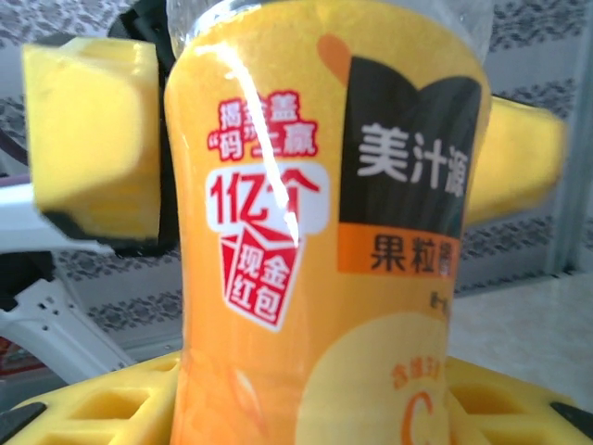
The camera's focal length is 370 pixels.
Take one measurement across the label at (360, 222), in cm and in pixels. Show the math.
Physical size: about 5.3 cm
Edges: (180, 222), (461, 222)
Apparent size = 461 - 180 = 281 px
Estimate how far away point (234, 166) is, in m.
0.06
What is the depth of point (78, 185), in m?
0.07
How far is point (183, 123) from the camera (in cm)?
6.6
